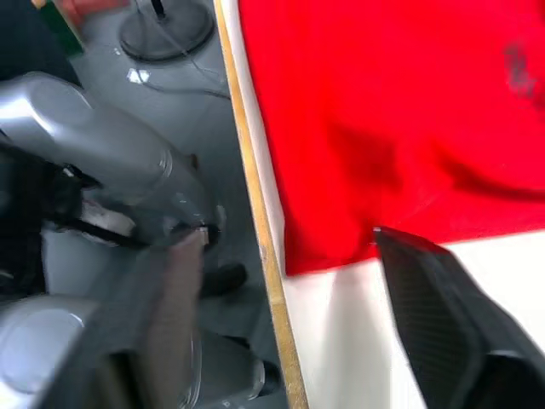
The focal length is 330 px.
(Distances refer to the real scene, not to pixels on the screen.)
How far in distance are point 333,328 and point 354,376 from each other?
0.015 meters

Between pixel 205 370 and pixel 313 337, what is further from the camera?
pixel 205 370

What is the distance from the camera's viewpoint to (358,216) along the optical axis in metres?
0.120

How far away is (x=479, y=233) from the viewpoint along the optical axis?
0.111 metres

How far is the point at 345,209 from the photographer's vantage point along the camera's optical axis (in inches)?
4.81

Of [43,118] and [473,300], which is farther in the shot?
[43,118]

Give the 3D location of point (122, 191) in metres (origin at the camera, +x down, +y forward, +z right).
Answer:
(-0.014, 0.445, -0.201)

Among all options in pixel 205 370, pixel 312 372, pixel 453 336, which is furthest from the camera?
pixel 205 370

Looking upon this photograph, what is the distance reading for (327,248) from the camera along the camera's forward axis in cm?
11.8

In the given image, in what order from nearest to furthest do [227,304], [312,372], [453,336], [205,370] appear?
[453,336] < [312,372] < [205,370] < [227,304]

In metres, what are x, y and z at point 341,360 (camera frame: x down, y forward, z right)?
(0.050, 0.105, 0.022)

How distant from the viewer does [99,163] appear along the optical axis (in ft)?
1.258

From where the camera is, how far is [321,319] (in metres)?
0.111

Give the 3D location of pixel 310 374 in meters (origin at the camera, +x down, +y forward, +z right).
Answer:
(0.054, 0.103, 0.012)

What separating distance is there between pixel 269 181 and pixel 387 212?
4.8 centimetres

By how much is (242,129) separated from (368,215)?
7.1cm

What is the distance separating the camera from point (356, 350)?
105 millimetres

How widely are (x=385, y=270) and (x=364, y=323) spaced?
0.077 feet

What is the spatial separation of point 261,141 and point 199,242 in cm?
6.8

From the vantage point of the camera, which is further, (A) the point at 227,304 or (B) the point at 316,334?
(A) the point at 227,304

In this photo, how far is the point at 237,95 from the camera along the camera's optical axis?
0.167 metres

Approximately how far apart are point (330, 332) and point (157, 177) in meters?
0.378

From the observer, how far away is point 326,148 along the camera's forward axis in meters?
0.138
